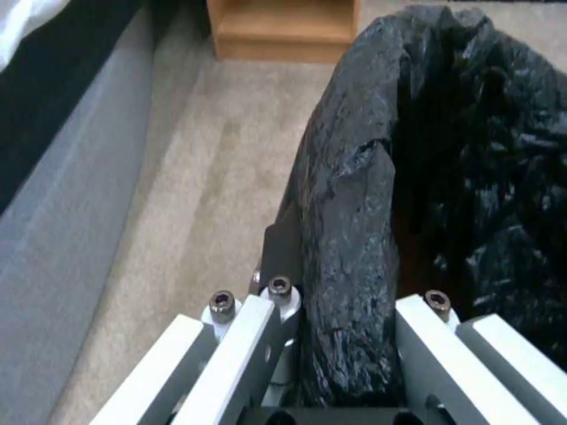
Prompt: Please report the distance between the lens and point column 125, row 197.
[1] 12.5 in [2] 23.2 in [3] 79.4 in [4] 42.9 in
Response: 2

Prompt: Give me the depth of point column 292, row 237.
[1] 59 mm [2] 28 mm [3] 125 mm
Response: 3

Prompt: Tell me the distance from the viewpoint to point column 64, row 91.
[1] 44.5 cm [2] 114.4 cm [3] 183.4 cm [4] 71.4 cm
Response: 1

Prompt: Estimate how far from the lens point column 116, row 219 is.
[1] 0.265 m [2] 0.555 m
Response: 2

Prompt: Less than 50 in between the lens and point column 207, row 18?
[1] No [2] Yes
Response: 2

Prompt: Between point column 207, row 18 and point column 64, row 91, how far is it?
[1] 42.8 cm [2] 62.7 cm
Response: 2

